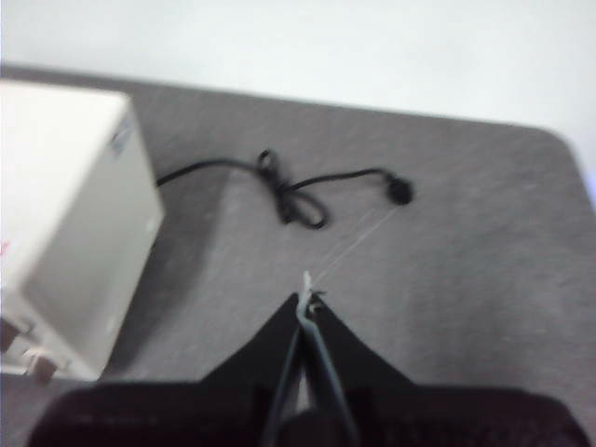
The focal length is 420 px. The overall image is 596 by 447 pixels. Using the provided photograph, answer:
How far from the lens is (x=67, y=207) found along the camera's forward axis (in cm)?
30.8

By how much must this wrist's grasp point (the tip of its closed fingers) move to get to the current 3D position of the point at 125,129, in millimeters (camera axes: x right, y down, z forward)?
(-164, -110, 251)

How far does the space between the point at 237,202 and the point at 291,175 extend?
96 millimetres

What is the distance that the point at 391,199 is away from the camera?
0.610 m

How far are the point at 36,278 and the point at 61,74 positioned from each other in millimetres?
594

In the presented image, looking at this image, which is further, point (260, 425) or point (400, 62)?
point (400, 62)

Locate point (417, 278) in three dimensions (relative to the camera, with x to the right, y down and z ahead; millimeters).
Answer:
(141, 71, 528)

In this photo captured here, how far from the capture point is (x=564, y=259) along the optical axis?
0.563m

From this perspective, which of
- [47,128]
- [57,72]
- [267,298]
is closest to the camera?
[47,128]

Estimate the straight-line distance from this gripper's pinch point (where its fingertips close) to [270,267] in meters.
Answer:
0.393

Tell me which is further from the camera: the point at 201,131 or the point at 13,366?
the point at 201,131

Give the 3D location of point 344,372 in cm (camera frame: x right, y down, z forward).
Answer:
(0.8, 3.0, 8.3)

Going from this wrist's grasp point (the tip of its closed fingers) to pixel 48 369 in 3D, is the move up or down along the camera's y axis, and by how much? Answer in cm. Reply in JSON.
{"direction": "down", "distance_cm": 9.8}

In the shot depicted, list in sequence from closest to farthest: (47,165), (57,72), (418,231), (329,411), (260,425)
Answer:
(260,425) → (329,411) → (47,165) → (418,231) → (57,72)

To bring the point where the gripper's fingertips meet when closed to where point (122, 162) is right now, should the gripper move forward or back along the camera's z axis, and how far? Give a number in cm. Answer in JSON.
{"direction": "forward", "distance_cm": 25.4}

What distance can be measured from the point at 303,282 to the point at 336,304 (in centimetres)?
4.9

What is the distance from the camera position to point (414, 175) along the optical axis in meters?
0.643

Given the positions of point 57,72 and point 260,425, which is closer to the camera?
point 260,425

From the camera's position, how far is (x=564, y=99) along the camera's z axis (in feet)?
2.233

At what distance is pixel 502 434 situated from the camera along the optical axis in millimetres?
53

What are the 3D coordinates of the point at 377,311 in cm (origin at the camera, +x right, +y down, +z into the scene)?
(8.5, 10.6, 49.6)

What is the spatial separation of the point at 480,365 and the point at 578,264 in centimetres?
22.1

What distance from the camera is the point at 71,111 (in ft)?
1.202

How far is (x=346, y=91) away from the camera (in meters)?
0.719

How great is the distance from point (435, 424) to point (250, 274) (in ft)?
1.546

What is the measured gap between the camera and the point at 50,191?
31.2cm

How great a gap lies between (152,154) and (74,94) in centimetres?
25.2
